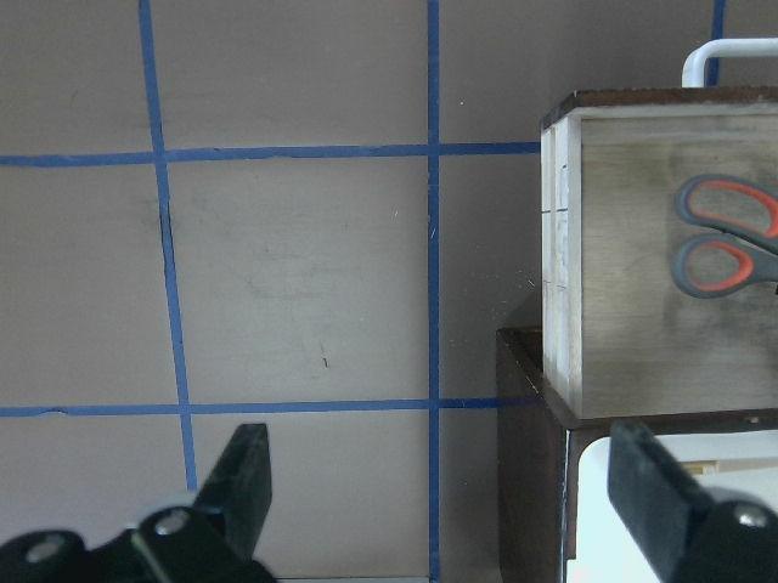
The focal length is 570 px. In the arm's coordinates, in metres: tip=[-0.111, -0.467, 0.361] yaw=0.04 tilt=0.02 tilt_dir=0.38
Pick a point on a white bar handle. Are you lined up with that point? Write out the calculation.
White bar handle: pixel (725, 47)
Spot straight below the gripper: (411, 255)
Gap right in the picture: about 0.190 m
Gap up in the picture: about 0.144 m
Picture right, in the arm's axes = (cos(yaw), sin(yaw)) = (cos(0.04), sin(0.04)) = (0.999, 0.040)
Picture up, in the arm's axes = (-sin(yaw), cos(yaw)) = (-0.040, 0.999)
Move = gap right * picture right + gap up * picture up = 0.190 * (0.999, 0.040) + 0.144 * (-0.040, 0.999) = (0.184, 0.151) m
Goal = tip + move = (-0.111, -0.467) + (0.184, 0.151) = (0.073, -0.316) m
Distance to move = sqrt(0.184^2 + 0.151^2) = 0.238 m
Lined up (within 0.02 m)? 0.238 >= 0.02, so no
